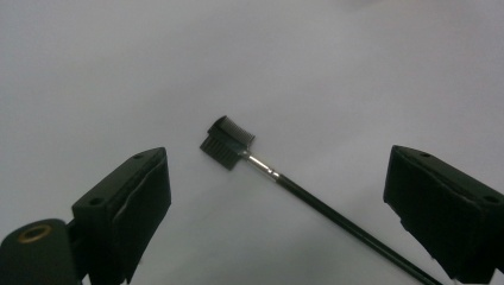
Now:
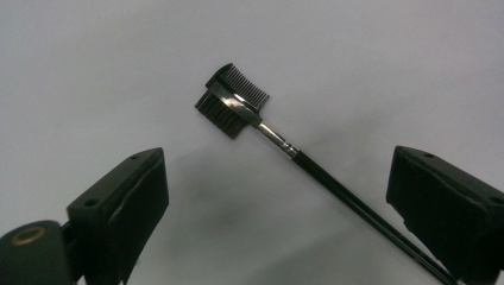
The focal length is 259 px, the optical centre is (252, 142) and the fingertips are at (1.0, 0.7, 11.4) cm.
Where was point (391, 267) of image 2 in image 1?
[382, 277]
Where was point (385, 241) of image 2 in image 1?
[373, 253]
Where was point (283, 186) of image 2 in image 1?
[272, 205]
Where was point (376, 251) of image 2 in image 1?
[363, 261]
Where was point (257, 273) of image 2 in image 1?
out of view
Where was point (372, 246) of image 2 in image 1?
[360, 257]
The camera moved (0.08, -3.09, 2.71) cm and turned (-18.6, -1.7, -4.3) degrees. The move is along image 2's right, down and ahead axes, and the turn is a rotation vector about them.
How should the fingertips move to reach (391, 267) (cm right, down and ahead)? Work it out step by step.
Same point in image 1: (382, 277)
Lens distortion: small
With the camera's turn undone = (382, 277) rotated by (18.6, 1.7, 4.3) degrees = (370, 192)
Shift in y = 192 − 267 = -75 px
Pixels from centre = 192 − 142 = 50 px
Depth = (focal length × move down − pixels from centre × move ahead) / shift = (259 × (-3.09) − 50 × 2.71) / (-75) = (-800.31 − 135.5) / (-75) = -935.81 / (-75) = 12.5 cm
Right of the camera = (x − centre x) × depth / focal length = (391 − 252) × 12.5 / 259 = 6.7 cm
Down from the camera = (y − centre y) × depth / focal length = (267 − 142) × 12.5 / 259 = 6.0 cm
From the fingertips = (right, down, depth) − fingertips = (6.7, 6.0, 12.5) − (1.0, 0.7, 11.4) = (5.7, 5.3, 1.1) cm
Between the fingers? no
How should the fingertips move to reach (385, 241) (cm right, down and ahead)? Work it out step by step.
Same point in image 1: (373, 253)
Lens distortion: small
With the camera's turn undone = (373, 253) rotated by (18.6, 1.7, 4.3) degrees = (367, 172)
Shift in y = 172 − 241 = -69 px
Pixels from centre = 172 − 142 = 30 px
Depth = (focal length × move down − pixels from centre × move ahead) / shift = (259 × (-3.09) − 30 × 2.71) / (-69) = (-800.31 − 81.3) / (-69) = -881.61 / (-69) = 12.8 cm
Right of the camera = (x − centre x) × depth / focal length = (385 − 252) × 12.8 / 259 = 6.6 cm
Down from the camera = (y − centre y) × depth / focal length = (241 − 142) × 12.8 / 259 = 4.9 cm
From the fingertips = (right, down, depth) − fingertips = (6.6, 4.9, 12.8) − (1.0, 0.7, 11.4) = (5.6, 4.2, 1.4) cm
Between the fingers? no
